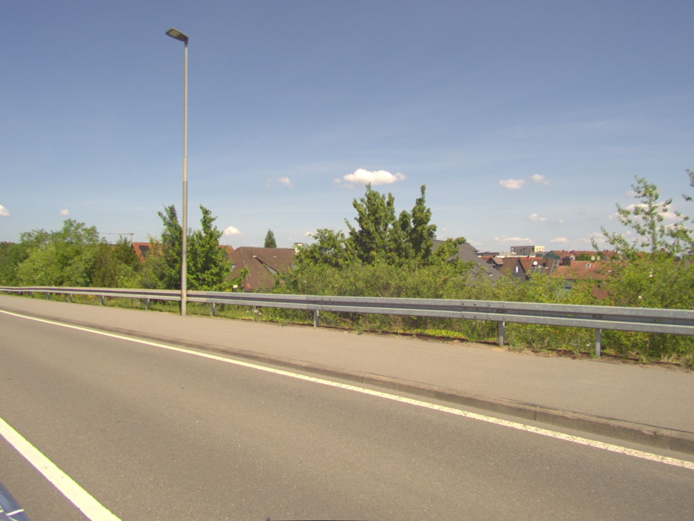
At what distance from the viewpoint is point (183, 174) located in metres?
12.4

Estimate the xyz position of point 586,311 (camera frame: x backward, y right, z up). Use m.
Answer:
(-6.25, 3.33, -0.69)

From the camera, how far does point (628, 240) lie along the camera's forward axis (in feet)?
33.8

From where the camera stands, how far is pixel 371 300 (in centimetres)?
835

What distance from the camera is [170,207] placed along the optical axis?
16.1 meters

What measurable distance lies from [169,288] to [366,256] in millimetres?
7187

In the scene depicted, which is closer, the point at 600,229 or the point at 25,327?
the point at 600,229

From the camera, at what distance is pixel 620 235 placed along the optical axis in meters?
10.3

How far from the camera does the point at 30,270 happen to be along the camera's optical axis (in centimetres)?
2733

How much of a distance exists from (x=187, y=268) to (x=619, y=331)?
12950 millimetres

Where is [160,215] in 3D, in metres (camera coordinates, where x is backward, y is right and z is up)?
(-16.31, -7.18, 1.69)

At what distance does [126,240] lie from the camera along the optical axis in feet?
98.5

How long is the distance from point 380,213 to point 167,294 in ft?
24.5

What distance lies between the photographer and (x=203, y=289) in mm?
14551

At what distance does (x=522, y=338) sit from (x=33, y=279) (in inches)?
1172

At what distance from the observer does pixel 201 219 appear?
51.5ft

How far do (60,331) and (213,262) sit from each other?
21.5 ft

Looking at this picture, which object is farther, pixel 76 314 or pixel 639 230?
pixel 76 314

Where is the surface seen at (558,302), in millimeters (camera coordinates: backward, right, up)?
(-7250, 3427, -661)

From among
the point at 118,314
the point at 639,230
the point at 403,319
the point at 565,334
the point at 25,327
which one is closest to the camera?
the point at 565,334

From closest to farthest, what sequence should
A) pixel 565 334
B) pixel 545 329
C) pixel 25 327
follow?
pixel 565 334 < pixel 545 329 < pixel 25 327

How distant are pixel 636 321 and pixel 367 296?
4.25m

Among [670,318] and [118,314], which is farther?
[118,314]
